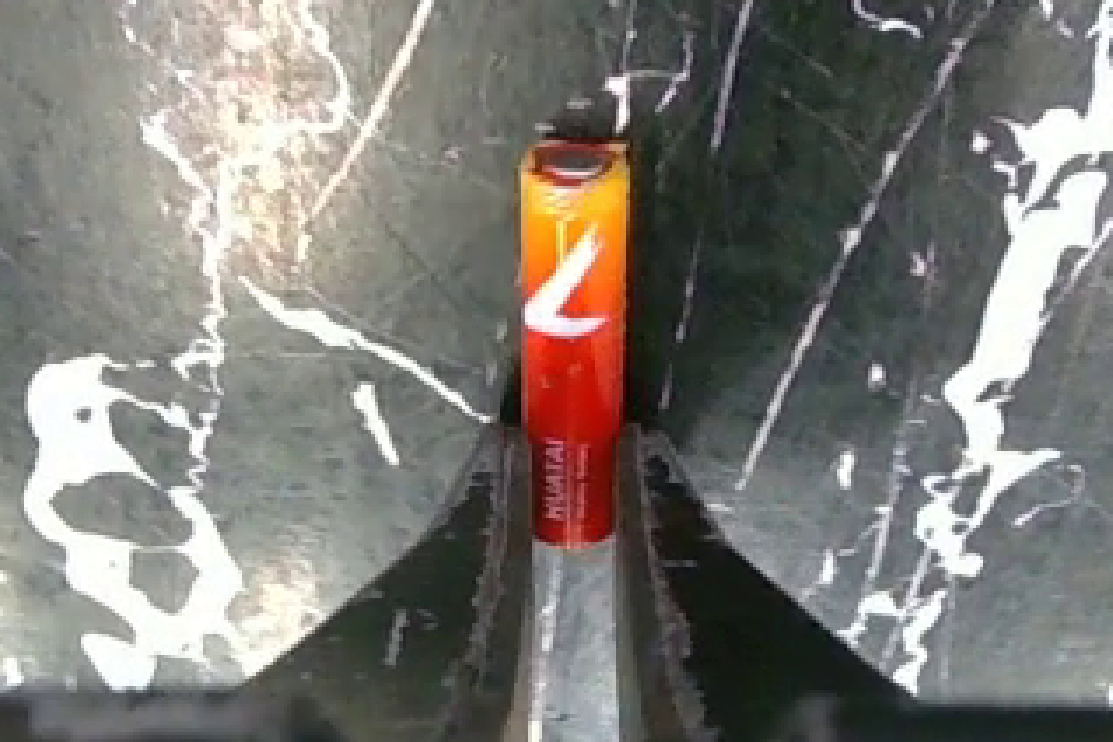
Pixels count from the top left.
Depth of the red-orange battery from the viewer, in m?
That's 0.128m.
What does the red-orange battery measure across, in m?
My estimate is 0.010m.
